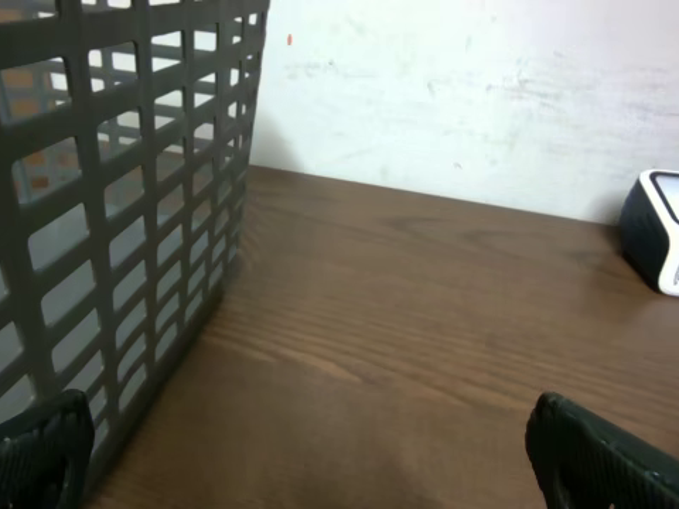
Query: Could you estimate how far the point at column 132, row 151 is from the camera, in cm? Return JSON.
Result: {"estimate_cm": 16.4}
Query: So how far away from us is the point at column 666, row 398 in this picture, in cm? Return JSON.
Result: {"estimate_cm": 34.4}
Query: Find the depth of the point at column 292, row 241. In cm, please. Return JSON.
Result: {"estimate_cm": 46.6}
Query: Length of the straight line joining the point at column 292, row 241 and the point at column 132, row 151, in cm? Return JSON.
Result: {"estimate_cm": 30.3}
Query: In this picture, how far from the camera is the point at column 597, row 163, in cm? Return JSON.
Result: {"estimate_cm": 55.3}
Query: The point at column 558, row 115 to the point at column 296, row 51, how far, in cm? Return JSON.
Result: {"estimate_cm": 31.1}
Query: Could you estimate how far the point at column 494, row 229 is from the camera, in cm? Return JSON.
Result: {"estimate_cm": 53.7}
